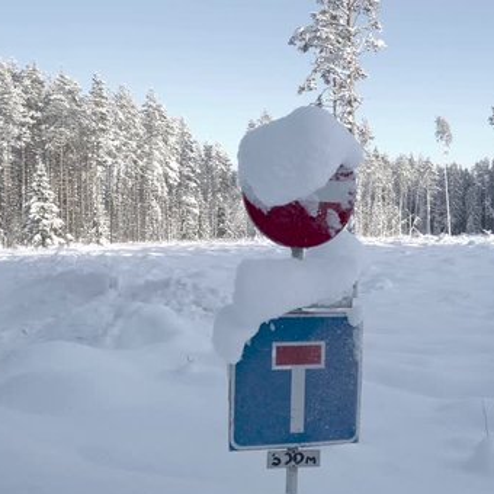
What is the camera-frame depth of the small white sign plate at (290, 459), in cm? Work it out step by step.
Edges: (266, 459), (320, 456)
Physical size across the line of sight ≈ 23.5 cm
Size in pixels = sqrt((320 - 266)^2 + (459 - 456)^2) = 54 px
Focal length ≈ 500 px
Depth = focal length * physical size / size in pixels = 500 * 23.5 / 54 = 217.6 cm
